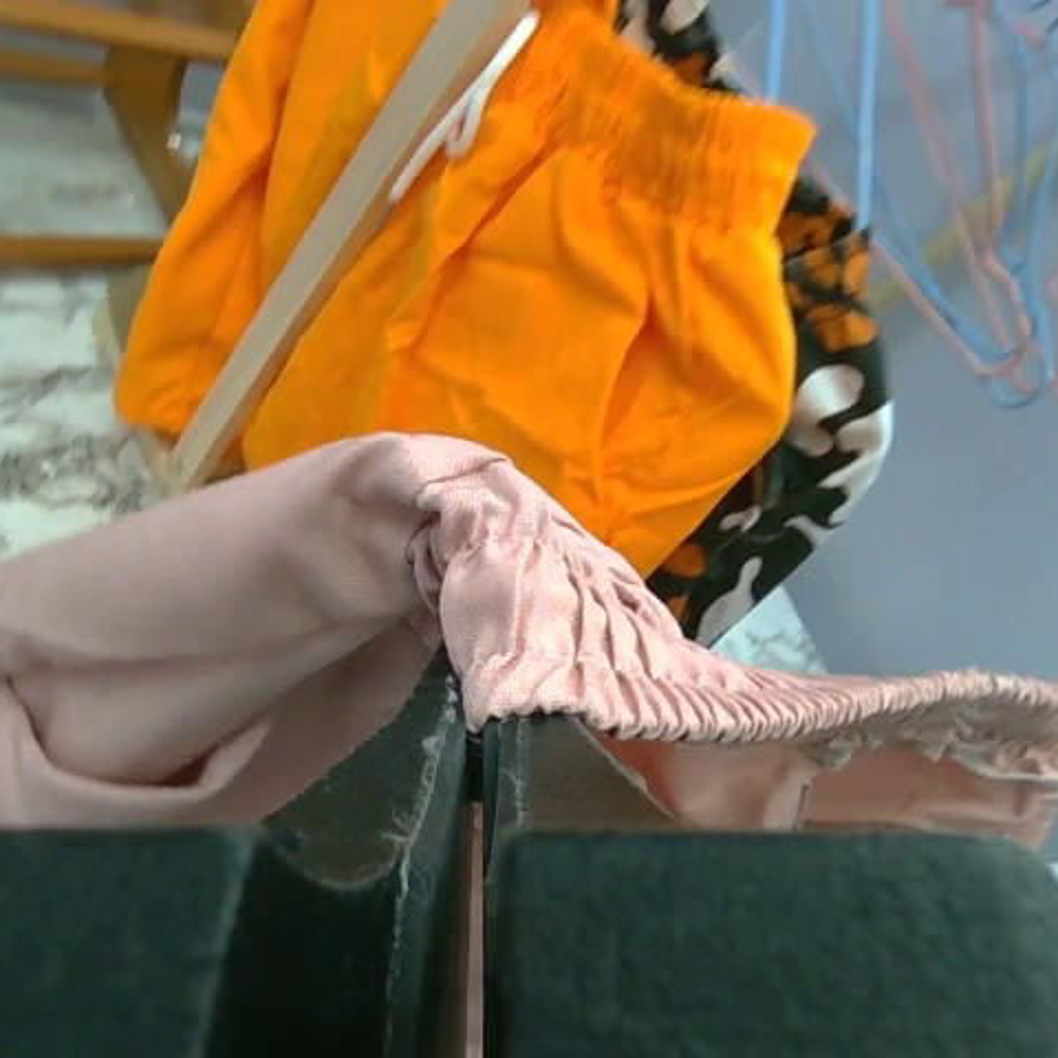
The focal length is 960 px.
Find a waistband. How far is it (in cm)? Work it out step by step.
Pixel: (699, 148)
Endpoints: (619, 186), (676, 77)
Span in pixels = sqrt((676 - 619)^2 + (186 - 77)^2) = 123 px
True span: about 3.9 cm
Depth = focal length * true span / span in pixels = 960 * 3.9 / 123 = 30.4 cm
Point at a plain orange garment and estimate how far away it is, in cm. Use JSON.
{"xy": [549, 325], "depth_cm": 35.8}
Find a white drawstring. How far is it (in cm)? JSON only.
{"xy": [452, 133], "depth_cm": 37.0}
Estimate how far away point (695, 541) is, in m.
0.38
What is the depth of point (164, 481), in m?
0.58
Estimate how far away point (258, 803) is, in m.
0.18
